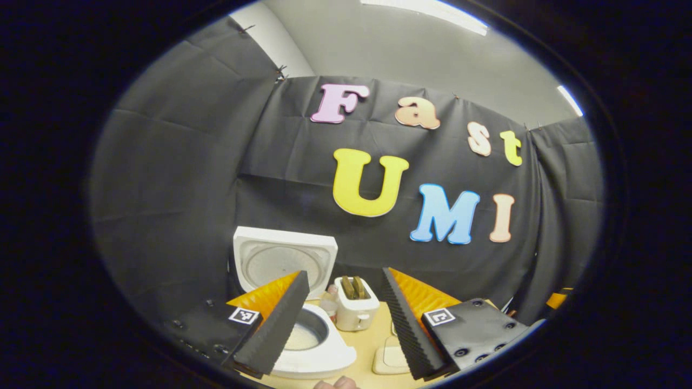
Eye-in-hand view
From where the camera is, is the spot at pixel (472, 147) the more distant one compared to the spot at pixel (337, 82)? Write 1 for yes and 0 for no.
0
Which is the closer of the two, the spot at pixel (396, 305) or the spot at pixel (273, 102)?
spot at pixel (396, 305)
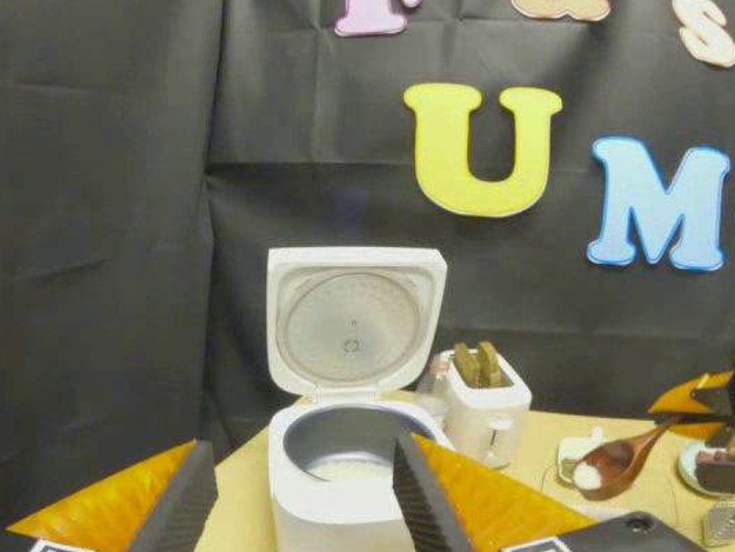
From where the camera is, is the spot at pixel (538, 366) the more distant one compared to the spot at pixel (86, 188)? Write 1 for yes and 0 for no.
1
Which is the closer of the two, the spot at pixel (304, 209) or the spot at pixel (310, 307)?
spot at pixel (310, 307)
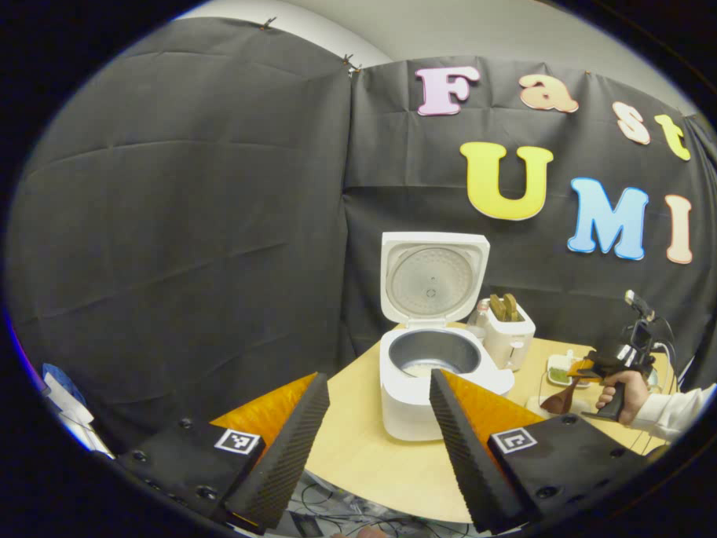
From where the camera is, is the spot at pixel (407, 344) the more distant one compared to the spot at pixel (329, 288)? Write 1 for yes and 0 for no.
0
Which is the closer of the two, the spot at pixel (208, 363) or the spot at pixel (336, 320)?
spot at pixel (208, 363)
